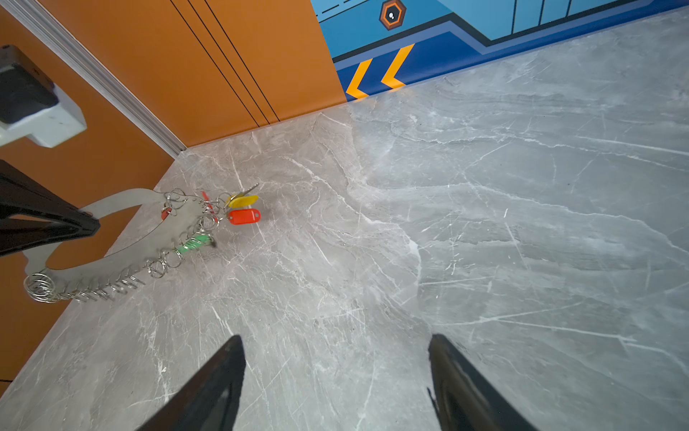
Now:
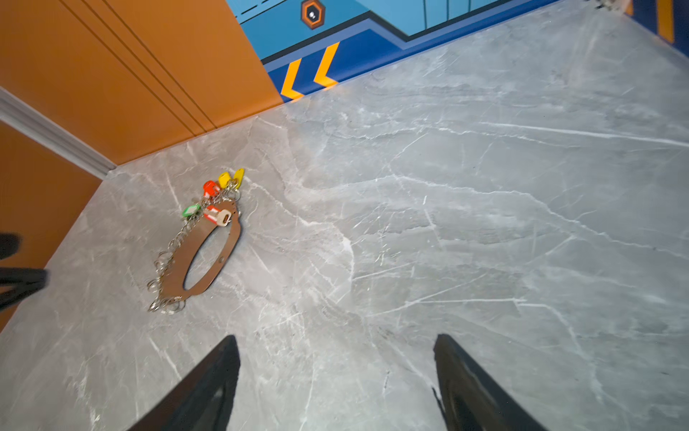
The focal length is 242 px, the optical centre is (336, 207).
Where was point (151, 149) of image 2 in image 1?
[218, 135]
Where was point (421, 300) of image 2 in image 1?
[499, 318]
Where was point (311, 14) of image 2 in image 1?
[390, 15]
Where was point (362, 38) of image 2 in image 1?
[439, 41]
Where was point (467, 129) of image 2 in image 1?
[560, 142]
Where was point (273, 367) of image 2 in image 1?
[331, 357]
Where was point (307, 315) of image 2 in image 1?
[368, 312]
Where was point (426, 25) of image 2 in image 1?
[513, 29]
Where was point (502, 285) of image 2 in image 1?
[604, 318]
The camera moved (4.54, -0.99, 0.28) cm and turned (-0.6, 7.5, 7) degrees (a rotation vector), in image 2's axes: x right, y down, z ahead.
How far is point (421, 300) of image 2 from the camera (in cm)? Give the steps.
Same point in image 1: (499, 318)
Lens distortion: small, but non-square pixels can throw off triangulation
Depth by eye ≈ 23.4 cm
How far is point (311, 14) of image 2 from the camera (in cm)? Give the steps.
Same point in image 1: (390, 15)
Lens distortion: small, but non-square pixels can throw off triangulation
Depth by eye ≈ 43.6 cm
